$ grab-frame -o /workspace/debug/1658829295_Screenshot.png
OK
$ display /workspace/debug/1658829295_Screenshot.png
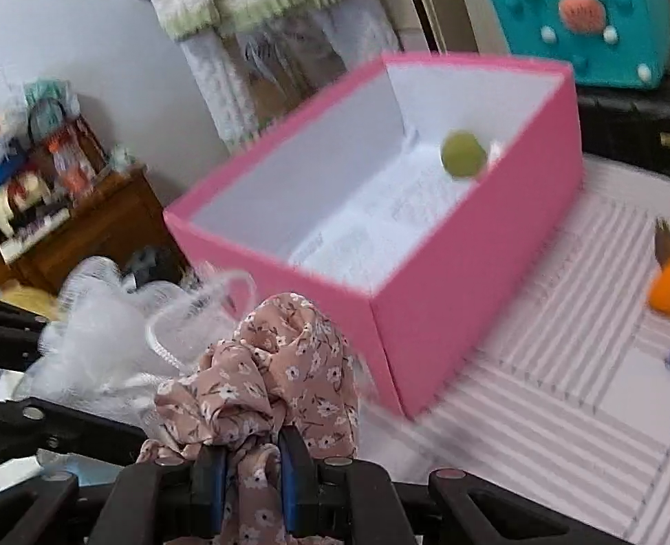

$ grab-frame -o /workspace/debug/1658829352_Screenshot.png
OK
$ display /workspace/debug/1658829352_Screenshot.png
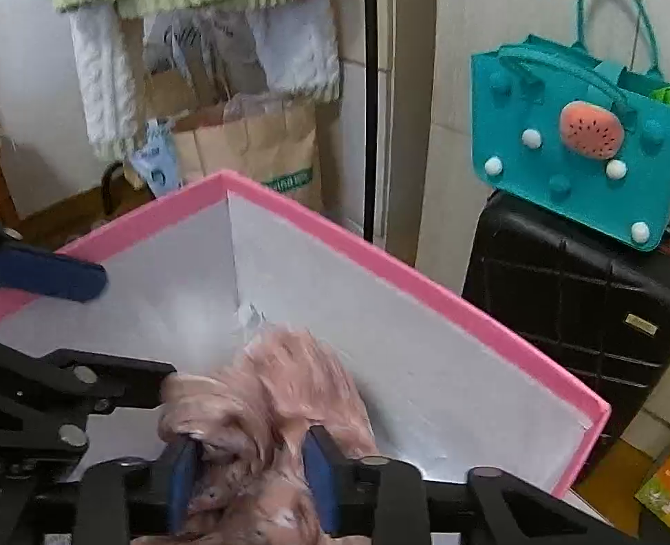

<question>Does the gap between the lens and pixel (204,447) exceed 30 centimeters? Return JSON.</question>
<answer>{"estimate": false}</answer>
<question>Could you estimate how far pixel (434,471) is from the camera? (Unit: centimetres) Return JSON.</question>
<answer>{"estimate_cm": 23.9}</answer>
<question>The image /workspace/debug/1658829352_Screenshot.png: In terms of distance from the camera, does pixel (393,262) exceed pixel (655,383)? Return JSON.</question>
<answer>{"estimate": false}</answer>
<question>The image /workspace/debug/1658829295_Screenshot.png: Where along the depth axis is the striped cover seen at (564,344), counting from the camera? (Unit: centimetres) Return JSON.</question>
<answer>{"estimate_cm": 30.9}</answer>
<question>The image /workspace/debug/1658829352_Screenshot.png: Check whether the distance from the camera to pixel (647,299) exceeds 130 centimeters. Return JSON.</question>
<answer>{"estimate": false}</answer>
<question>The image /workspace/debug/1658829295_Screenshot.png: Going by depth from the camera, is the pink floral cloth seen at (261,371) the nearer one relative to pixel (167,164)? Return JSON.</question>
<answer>{"estimate": true}</answer>
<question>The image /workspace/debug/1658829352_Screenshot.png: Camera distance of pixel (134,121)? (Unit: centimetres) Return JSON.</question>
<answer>{"estimate_cm": 95.1}</answer>
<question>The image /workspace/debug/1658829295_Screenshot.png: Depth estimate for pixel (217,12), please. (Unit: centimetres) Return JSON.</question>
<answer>{"estimate_cm": 103.7}</answer>
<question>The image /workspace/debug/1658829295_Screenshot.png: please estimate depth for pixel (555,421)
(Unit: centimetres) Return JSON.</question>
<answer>{"estimate_cm": 27.1}</answer>
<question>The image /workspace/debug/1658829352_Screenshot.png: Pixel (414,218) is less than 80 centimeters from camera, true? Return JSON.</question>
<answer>{"estimate": false}</answer>
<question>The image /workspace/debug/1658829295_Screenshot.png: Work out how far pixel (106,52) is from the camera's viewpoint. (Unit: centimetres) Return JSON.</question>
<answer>{"estimate_cm": 145.2}</answer>
